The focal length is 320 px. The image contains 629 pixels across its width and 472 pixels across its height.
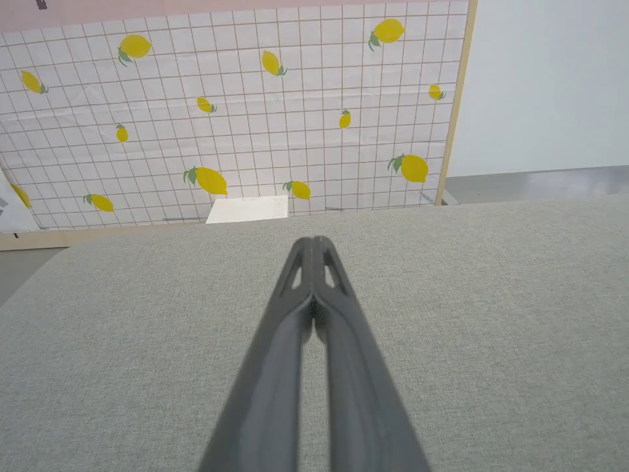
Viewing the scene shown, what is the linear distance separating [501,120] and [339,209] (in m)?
0.63

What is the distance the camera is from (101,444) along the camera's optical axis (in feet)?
0.69

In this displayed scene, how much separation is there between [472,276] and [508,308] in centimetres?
4.5

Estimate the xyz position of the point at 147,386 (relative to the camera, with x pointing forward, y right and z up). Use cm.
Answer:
(24.1, -12.8, -11.5)

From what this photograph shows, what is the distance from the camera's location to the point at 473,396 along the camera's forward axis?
0.740 feet

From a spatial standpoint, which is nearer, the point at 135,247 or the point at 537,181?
the point at 135,247

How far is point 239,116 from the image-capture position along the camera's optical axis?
2.667 feet

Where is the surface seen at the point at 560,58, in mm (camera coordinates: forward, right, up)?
(963, 759, 549)

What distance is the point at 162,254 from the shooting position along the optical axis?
385 mm

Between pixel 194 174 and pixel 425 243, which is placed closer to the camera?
pixel 425 243

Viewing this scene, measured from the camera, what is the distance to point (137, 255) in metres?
0.39

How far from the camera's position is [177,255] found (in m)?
0.38

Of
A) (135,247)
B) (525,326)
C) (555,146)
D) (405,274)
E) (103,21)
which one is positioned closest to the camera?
(525,326)

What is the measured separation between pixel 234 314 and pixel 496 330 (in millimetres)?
225

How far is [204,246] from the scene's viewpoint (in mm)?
394

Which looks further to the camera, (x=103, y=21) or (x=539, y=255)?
(x=103, y=21)

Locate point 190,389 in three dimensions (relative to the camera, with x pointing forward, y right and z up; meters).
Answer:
(0.238, -0.093, -0.115)

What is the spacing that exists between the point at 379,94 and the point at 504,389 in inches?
29.51

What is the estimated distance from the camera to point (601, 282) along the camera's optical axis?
1.017 feet

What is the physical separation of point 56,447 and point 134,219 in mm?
873

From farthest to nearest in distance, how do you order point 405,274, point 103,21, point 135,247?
point 103,21
point 135,247
point 405,274

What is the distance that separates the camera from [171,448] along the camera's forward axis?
0.21 meters

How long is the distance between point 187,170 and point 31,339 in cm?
67.1
